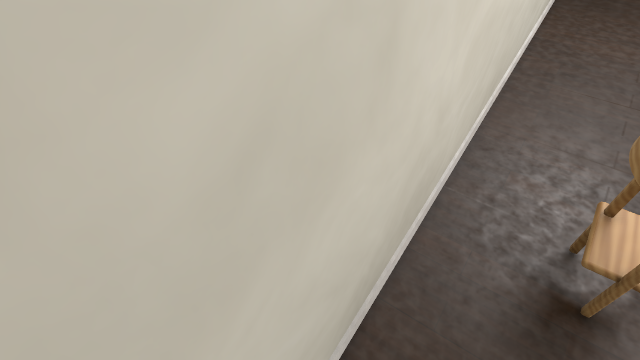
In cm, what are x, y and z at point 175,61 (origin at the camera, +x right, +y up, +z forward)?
(-9.4, 7.7, 23.9)

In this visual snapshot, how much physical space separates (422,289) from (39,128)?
4.328 ft

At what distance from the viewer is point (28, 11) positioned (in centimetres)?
16.5

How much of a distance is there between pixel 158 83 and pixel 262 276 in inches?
12.31

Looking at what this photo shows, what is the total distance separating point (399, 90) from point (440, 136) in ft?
1.823

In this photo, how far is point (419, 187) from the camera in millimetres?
1198

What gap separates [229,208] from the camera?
0.357 meters

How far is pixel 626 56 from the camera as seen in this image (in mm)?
2126

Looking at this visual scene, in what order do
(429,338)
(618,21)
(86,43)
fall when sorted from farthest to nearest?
1. (618,21)
2. (429,338)
3. (86,43)

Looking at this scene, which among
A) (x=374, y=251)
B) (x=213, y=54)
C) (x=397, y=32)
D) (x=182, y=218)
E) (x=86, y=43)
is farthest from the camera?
(x=374, y=251)

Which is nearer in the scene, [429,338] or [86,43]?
[86,43]

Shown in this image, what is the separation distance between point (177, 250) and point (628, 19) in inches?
124.48

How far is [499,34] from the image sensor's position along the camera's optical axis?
4.179 feet

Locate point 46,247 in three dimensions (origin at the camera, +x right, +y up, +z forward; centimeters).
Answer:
(-16.3, -4.0, 21.7)

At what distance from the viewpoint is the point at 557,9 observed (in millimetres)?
2514

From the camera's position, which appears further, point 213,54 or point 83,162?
point 213,54

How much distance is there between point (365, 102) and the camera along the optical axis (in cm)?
53.0

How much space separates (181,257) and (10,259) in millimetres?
135

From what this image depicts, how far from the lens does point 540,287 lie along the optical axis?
130.2cm

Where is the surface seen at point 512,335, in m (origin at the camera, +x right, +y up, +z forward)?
(0.636, -0.514, 1.207)

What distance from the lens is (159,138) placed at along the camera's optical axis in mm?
253

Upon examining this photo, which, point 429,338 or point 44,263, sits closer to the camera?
point 44,263

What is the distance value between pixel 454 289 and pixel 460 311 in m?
0.079
